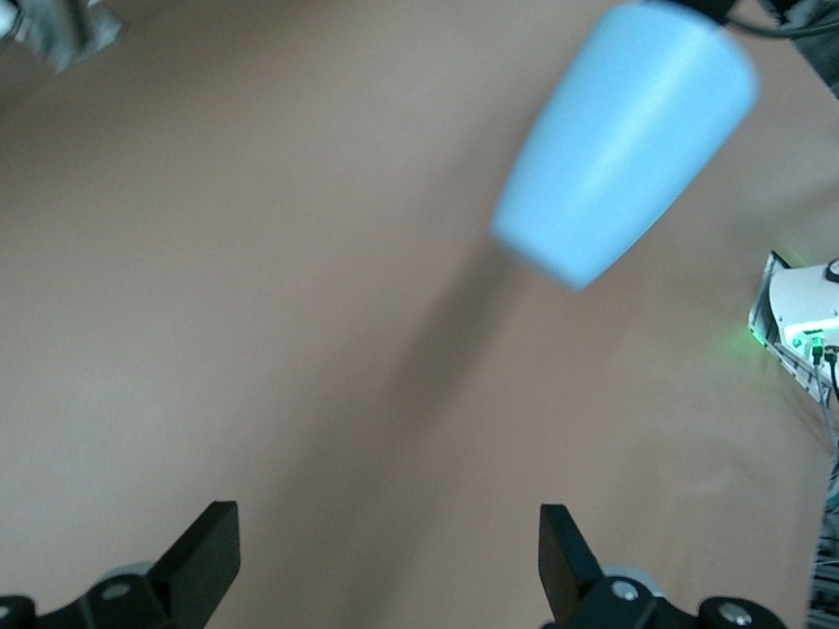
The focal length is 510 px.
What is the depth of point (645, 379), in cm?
71.7
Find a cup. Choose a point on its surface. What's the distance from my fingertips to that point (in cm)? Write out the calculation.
Where the fingertips would meet: pixel (391, 512), depth ≈ 16.4 cm
Cup: pixel (624, 136), depth ≈ 22.0 cm
Forward = object depth − fingertip depth = 22.0 − 16.4 = 5.6 cm
Right of the fingertips ≈ 9.8 cm
Down from the fingertips ≈ -14.2 cm
Straight-line distance = √(forward² + right² + down²) = √(5.6² + 9.8² + (-14.2)²) = 18.1 cm
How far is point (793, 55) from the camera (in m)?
1.144
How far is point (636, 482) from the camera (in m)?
0.665
